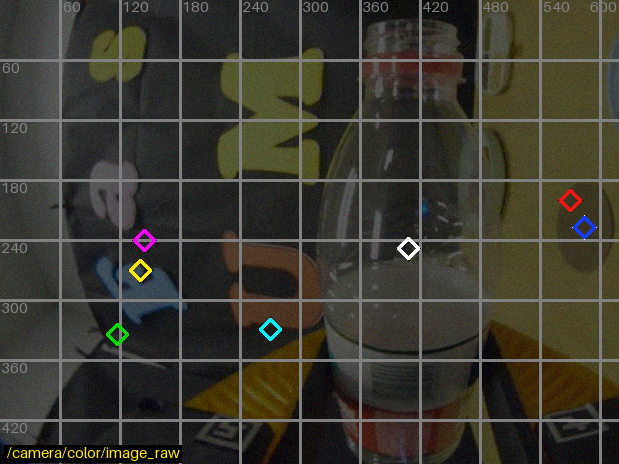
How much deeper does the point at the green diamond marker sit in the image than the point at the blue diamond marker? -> 43.6 inches
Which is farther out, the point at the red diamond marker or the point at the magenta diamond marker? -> the point at the magenta diamond marker
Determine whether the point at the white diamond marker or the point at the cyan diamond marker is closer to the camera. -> the point at the white diamond marker
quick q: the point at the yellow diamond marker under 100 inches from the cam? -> yes
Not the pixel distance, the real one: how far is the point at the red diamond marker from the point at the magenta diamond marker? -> 47.1 inches
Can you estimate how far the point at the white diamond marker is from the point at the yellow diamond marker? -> 50.8 inches
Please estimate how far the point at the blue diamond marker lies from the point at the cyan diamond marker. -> 38.3 inches
